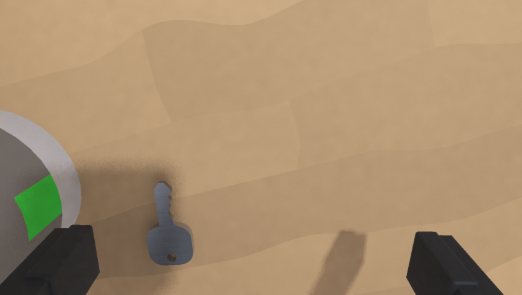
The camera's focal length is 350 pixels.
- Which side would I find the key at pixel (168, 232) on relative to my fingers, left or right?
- left
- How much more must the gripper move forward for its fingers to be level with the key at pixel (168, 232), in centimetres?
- approx. 3.8 cm
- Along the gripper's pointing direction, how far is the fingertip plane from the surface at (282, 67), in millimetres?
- approx. 45 mm
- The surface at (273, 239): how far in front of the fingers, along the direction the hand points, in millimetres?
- approx. 41 mm
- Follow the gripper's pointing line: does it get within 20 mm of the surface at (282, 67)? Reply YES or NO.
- NO
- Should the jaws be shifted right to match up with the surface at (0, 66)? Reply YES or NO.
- NO
